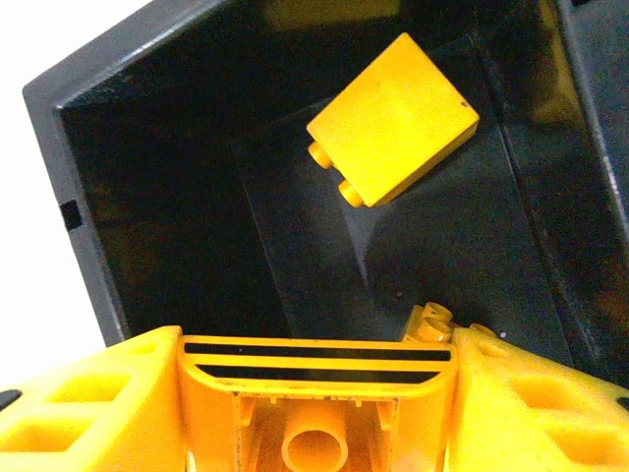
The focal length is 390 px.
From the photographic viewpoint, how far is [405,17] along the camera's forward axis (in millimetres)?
109

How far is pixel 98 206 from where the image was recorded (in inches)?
3.96

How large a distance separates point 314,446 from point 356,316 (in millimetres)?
77

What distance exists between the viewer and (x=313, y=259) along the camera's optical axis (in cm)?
15.5

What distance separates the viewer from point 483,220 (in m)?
0.131

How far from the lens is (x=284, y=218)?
15.6cm

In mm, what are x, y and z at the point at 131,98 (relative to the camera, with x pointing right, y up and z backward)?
(-50, 37, -104)

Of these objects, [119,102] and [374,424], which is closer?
[374,424]

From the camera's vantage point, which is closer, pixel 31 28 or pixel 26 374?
pixel 31 28

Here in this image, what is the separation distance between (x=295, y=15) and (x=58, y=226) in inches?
7.28

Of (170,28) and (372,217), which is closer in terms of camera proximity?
(170,28)

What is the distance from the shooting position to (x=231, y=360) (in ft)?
0.254

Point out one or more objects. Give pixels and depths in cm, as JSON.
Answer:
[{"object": "yellow brick", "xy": [393, 118], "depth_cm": 10.7}]

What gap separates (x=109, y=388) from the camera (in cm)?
7.1

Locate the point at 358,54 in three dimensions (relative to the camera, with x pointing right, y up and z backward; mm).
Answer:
(14, 57, -122)

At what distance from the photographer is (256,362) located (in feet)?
0.253

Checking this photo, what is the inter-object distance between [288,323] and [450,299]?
0.066m

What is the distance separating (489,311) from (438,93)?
77 millimetres
